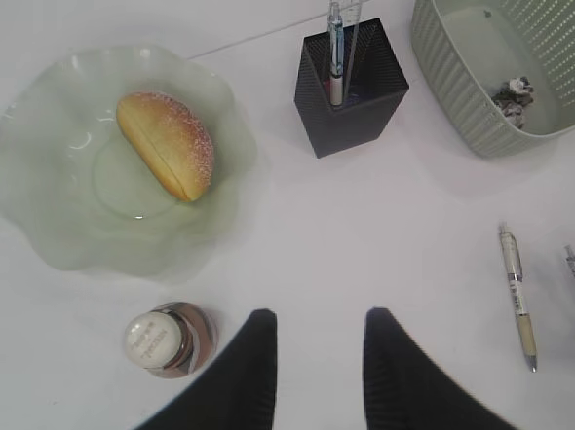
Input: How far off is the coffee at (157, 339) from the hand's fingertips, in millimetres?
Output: It's 190 millimetres.
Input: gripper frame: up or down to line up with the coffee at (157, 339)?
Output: Shift down.
